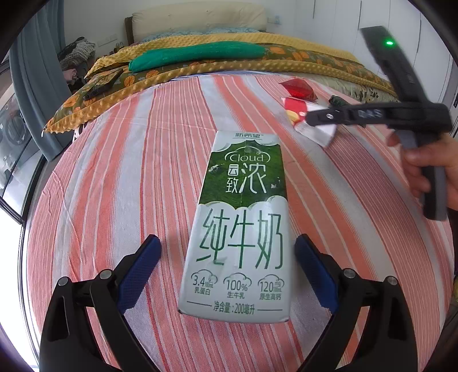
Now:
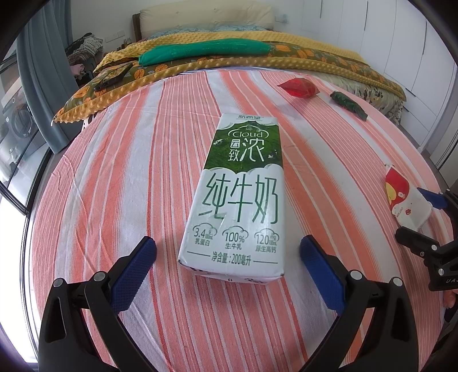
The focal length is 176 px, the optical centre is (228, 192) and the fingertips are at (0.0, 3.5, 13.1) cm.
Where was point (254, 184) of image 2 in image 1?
[257, 222]
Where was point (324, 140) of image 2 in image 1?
[326, 153]
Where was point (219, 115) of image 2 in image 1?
[213, 128]
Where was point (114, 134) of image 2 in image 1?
[103, 150]
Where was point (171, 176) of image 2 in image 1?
[164, 200]
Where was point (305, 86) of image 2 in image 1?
[303, 92]
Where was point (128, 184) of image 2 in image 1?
[119, 209]
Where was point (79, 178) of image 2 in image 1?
[69, 199]
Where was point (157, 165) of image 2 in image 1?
[148, 187]
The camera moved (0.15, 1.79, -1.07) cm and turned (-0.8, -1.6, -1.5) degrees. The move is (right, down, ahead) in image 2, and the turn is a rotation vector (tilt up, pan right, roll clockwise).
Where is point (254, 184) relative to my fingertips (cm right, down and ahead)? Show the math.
Match in image 1: (257, 222)
Lens distortion: small
With the camera's turn undone = (257, 222) rotated by (0.8, 1.6, 1.5) degrees = (261, 220)
Disparity in y = 220 - 184 = 36 px
Pixels from centre = 220 - 192 = 28 px
Depth = (focal length * move down - pixels from centre * move ahead) / disparity = (176 * 1.79 - 28 * (-1.07)) / 36 = (315.04 - (-29.96)) / 36 = 345 / 36 = 9.6 cm
Right of the camera = (x - centre x) * depth / focal length = (254 - 228) * 9.6 / 176 = 1.4 cm
Down from the camera = (y - centre y) * depth / focal length = (184 - 192) * 9.6 / 176 = -0.4 cm
From the fingertips = (right, down, depth) - fingertips = (1.4, -0.4, 9.6) - (0.0, 3.5, 13.1) = (1.4, -3.9, -3.5) cm
If I closed now, would that point be between the fingertips? no
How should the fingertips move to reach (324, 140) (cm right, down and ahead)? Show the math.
Match in image 1: (326, 153)
Lens distortion: too large to triangulate
Depth: about 18.1 cm
Right of the camera: about 11.4 cm
Down from the camera: about -6.1 cm
From the fingertips = (right, down, depth) - fingertips = (11.4, -6.1, 18.1) - (0.0, 3.5, 13.1) = (11.4, -9.6, 5.0) cm
If I closed now, would that point be between the fingertips? no
